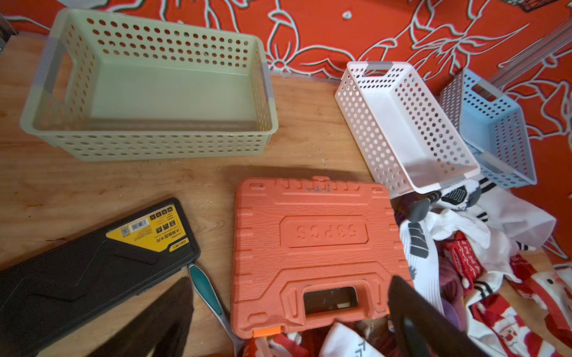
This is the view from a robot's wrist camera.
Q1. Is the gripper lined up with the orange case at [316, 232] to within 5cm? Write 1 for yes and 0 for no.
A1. 0

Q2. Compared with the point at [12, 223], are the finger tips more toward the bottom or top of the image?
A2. bottom

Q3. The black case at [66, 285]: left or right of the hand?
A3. left

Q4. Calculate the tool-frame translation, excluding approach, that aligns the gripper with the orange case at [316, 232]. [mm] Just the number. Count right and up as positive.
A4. (40, -117)

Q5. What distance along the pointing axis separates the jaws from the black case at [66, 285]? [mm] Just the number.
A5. 82

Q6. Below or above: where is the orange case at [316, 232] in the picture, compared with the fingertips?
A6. above

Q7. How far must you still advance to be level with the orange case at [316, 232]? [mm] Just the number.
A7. 162

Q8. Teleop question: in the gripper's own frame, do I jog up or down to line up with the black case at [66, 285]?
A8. down

